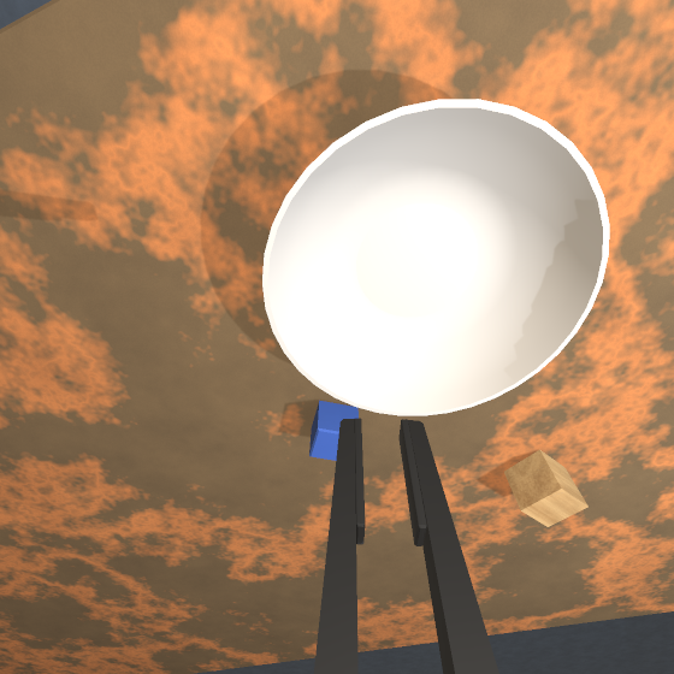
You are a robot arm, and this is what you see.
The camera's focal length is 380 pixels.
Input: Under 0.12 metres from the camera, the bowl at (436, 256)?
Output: Nope.
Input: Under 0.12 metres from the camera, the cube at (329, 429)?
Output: Nope.
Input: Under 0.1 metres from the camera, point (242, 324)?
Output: Nope.
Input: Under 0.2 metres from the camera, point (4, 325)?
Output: Nope.
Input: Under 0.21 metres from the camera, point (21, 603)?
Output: Nope.
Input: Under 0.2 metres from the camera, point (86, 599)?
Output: Nope.
